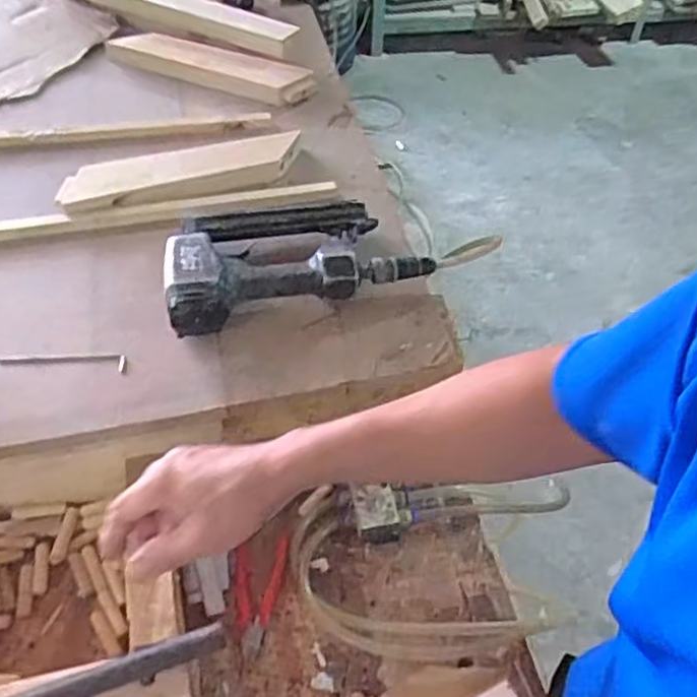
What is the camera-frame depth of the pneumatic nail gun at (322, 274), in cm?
78.6
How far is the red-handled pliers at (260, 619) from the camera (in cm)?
69.1
